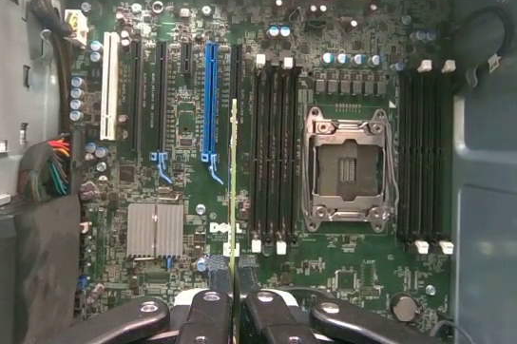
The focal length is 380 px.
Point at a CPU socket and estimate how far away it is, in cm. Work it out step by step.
Position in the image: (349, 161)
Edges: (346, 221), (349, 120)
Size in the image = sqrt((349 - 346)^2 + (221 - 120)^2) = 101 px
Actual size: about 8.4 cm
Depth = focal length * actual size / size in the image = 380 * 8.4 / 101 = 31.6 cm
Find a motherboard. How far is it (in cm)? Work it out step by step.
Position in the image: (323, 211)
Edges: (73, 155), (450, 152)
Size in the image = sqrt((450 - 73)^2 + (155 - 152)^2) = 377 px
Actual size: about 31.2 cm
Depth = focal length * actual size / size in the image = 380 * 31.2 / 377 = 31.4 cm
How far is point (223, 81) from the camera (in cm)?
31.3
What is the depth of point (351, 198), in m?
0.31
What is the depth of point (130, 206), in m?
0.30
